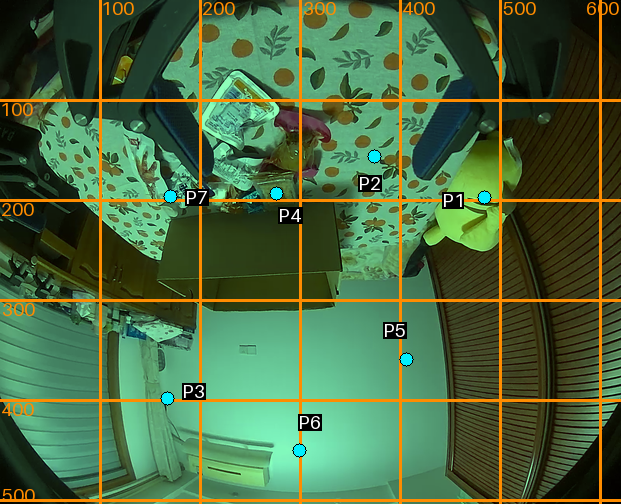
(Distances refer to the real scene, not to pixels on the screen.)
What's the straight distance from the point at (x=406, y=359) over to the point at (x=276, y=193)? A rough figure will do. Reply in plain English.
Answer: roughly 212 cm
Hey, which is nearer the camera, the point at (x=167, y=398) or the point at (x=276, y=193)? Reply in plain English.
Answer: The point at (x=276, y=193), by the look of it.
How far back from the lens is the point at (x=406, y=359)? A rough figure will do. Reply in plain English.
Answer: 189 cm.
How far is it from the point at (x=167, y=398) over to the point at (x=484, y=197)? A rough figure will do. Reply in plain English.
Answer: About 294 cm, straight-line.
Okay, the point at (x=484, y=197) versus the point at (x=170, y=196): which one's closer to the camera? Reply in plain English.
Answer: The closer one is the point at (x=170, y=196).
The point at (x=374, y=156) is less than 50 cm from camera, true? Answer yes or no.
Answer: yes
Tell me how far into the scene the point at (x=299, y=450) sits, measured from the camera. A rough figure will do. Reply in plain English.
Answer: Roughly 158 cm.
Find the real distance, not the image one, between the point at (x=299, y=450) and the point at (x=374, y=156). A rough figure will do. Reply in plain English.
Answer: Just about 237 cm.
